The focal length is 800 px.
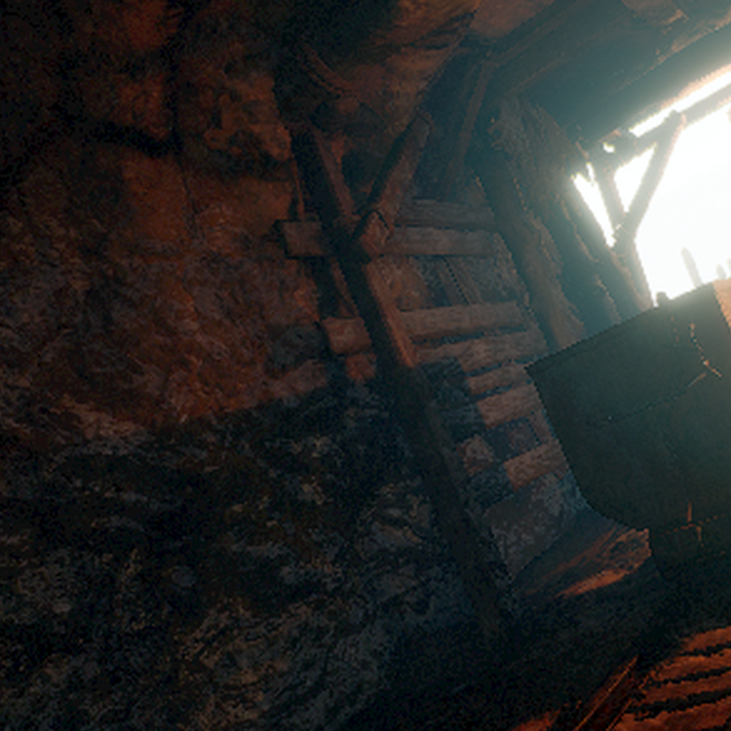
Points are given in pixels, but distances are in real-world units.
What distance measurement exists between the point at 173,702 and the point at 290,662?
2.66 feet

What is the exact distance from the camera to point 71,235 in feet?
15.7

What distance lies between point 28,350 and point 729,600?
372 cm

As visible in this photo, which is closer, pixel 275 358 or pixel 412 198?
pixel 275 358

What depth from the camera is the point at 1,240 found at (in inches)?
178

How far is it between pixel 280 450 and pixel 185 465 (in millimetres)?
672

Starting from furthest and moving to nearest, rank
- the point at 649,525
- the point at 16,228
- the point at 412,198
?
the point at 412,198, the point at 16,228, the point at 649,525

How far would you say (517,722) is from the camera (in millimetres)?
3244

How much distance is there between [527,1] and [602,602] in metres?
4.66

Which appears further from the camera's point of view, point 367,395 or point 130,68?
point 367,395

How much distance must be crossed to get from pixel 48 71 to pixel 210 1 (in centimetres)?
107

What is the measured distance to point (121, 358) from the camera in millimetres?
4805

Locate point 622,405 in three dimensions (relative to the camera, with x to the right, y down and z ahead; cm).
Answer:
(122, 19, 360)

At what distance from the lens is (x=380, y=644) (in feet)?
18.4

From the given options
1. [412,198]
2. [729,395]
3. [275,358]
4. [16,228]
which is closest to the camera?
[729,395]

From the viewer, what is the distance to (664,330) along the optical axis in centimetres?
336

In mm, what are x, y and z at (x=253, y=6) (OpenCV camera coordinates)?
(-637, -2216, 5184)

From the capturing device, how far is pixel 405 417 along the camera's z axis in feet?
18.0

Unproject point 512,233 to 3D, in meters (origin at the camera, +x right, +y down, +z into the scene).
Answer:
(1.46, -1.27, 7.57)

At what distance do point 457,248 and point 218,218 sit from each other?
229 centimetres

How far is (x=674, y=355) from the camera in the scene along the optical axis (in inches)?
132

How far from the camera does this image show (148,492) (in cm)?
476

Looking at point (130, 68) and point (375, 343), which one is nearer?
point (130, 68)
